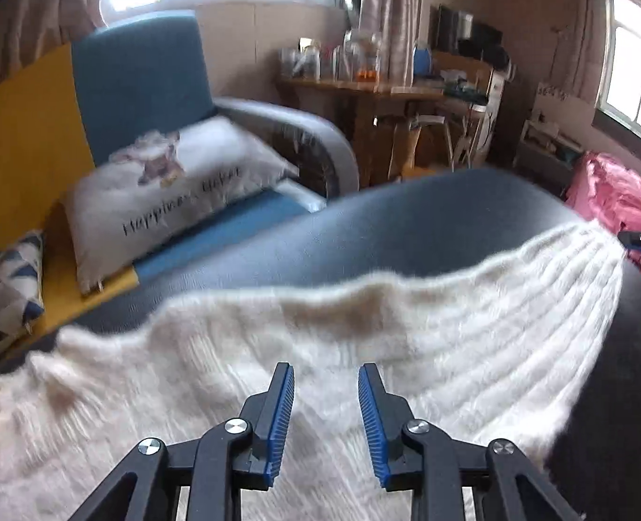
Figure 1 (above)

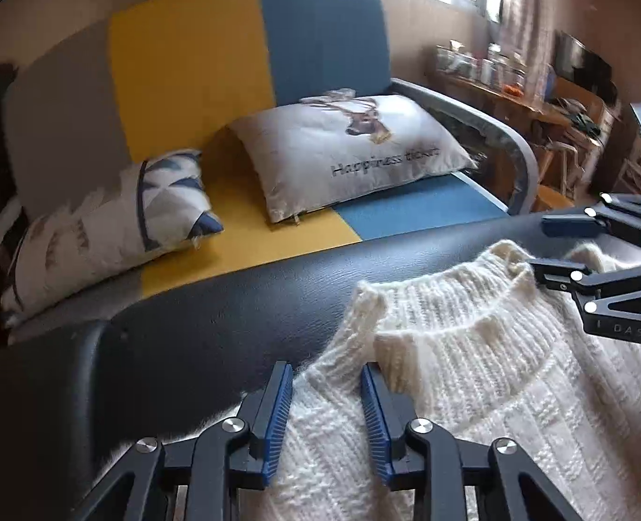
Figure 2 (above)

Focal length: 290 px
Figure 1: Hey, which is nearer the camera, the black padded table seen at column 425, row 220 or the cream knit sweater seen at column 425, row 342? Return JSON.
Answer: {"estimate": "cream knit sweater"}
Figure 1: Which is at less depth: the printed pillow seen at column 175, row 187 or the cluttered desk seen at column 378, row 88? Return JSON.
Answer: {"estimate": "printed pillow"}
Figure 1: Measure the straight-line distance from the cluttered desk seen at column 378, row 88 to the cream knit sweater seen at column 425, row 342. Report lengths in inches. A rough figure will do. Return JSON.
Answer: {"estimate_in": 36}
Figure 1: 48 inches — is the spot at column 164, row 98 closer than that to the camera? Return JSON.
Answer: {"estimate": true}
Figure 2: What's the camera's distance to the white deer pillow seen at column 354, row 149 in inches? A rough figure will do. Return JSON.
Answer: {"estimate_in": 21}
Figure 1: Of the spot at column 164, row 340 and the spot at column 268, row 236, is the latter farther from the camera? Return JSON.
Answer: {"estimate": true}
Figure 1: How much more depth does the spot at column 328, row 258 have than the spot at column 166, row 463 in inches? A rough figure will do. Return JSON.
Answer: {"estimate_in": 6}
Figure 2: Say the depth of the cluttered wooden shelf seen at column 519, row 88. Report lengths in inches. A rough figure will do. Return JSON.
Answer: {"estimate_in": 33}
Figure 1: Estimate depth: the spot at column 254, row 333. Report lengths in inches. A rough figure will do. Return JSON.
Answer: {"estimate_in": 6}
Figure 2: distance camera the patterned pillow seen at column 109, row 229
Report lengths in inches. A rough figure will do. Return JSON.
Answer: {"estimate_in": 15}
